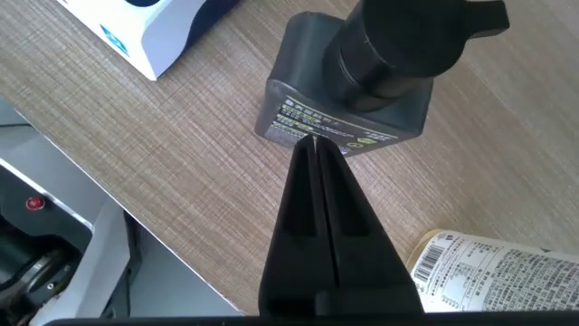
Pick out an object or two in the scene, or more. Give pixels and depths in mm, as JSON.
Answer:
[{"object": "barcoded pack", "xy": [493, 271], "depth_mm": 152}]

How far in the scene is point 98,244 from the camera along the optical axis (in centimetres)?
64.1

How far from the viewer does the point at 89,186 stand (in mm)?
636

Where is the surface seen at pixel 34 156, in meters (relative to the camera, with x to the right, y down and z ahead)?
(-0.533, -0.012, 0.609)

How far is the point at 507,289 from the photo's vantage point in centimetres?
14.0

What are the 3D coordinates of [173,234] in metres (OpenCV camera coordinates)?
(-0.077, 0.048, 0.195)

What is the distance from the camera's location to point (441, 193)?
9.16 inches

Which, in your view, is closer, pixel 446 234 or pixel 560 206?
pixel 446 234

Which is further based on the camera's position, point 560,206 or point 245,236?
point 560,206

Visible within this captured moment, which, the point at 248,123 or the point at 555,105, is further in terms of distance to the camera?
the point at 555,105

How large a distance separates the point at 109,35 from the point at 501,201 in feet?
1.019

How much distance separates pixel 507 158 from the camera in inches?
9.76

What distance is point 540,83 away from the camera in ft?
0.862

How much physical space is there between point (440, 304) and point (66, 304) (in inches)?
30.64

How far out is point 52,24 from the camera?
0.190 m

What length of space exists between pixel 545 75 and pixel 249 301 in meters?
0.318

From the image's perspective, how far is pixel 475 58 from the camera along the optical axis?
0.827 ft

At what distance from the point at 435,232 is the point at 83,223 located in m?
0.721
